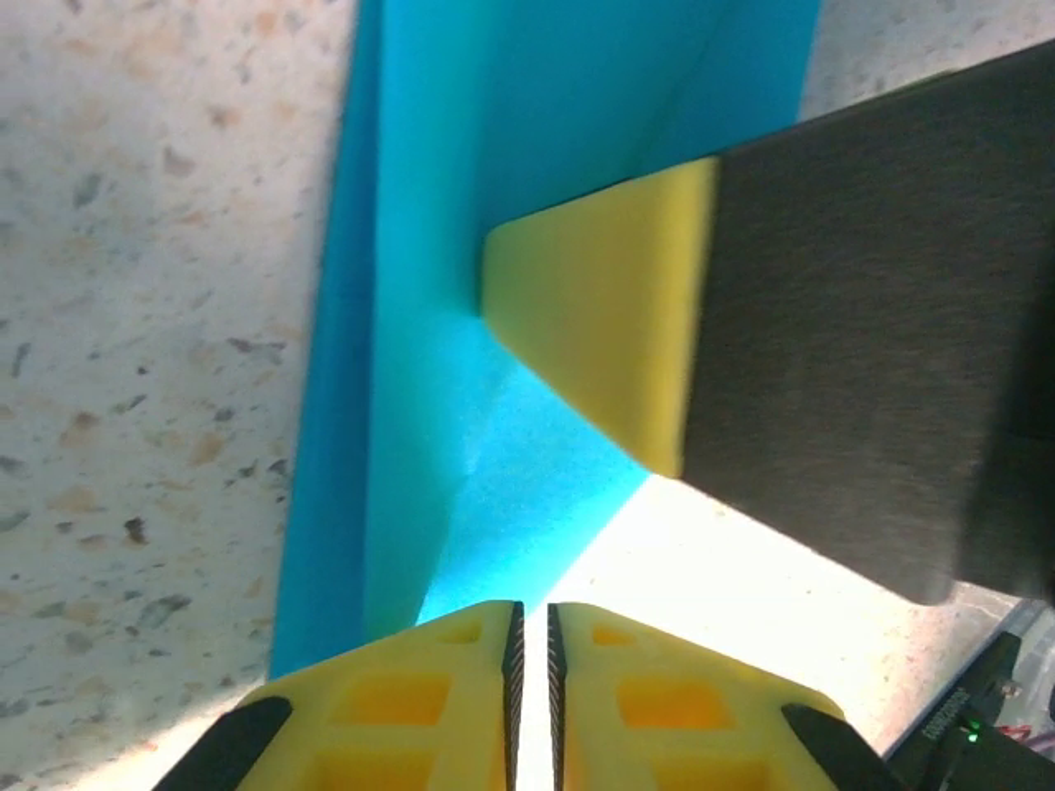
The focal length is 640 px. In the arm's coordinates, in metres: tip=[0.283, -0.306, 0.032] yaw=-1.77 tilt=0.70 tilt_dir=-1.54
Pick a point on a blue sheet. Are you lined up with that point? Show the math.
Blue sheet: pixel (497, 111)
Where the gripper would land if lowered straight down: (457, 565)
Error right in the image ≈ 0.009 m
Error up in the image ≈ 0.071 m
Image right, in the arm's axes = (cos(yaw), sin(yaw)) = (cos(-1.77), sin(-1.77)) = (-0.198, -0.980)
Image up, in the arm's axes = (-sin(yaw), cos(yaw)) = (0.980, -0.198)
Move = error right × image right + error up × image up = 0.009 × (-0.198, -0.980) + 0.071 × (0.980, -0.198) = (0.068, -0.023) m
New position = tip + move = (0.283, -0.306) + (0.068, -0.023) = (0.351, -0.329) m
Length of the move = √(0.068² + (-0.023)²) = 0.072 m
Lined up (within 0.02 m)? 0.072 ≥ 0.02, so no
